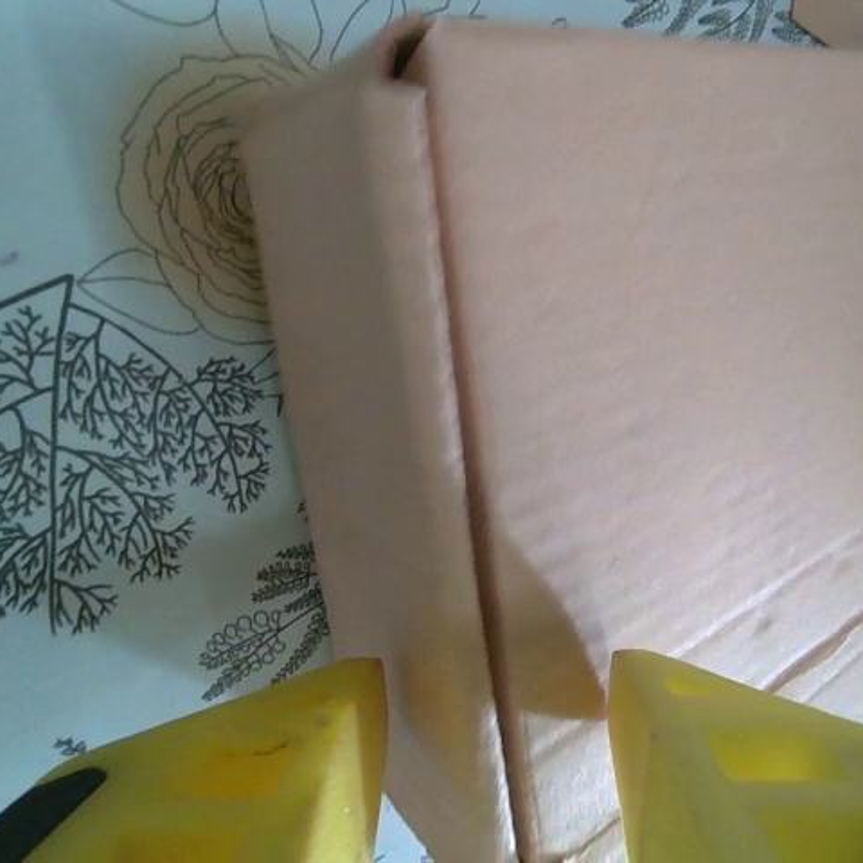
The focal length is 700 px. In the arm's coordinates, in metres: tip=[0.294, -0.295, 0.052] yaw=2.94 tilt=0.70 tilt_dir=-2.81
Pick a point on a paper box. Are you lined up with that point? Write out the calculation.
Paper box: pixel (642, 319)
Spot straight below the gripper: (499, 688)
Gap right in the picture ≈ 0.019 m
Gap up in the picture ≈ 0.049 m
Picture right, in the arm's axes = (cos(yaw), sin(yaw)) = (cos(2.94), sin(2.94)) = (-0.980, 0.200)
Picture up, in the arm's axes = (-sin(yaw), cos(yaw)) = (-0.200, -0.980)
Move = gap right × picture right + gap up × picture up = 0.019 × (-0.980, 0.200) + 0.049 × (-0.200, -0.980) = (-0.028, -0.044) m
New position = tip + move = (0.294, -0.295) + (-0.028, -0.044) = (0.266, -0.339) m
Distance to move = √((-0.028)² + (-0.044)²) = 0.052 m
Lined up (within 0.02 m)? 0.052 ≥ 0.02, so no
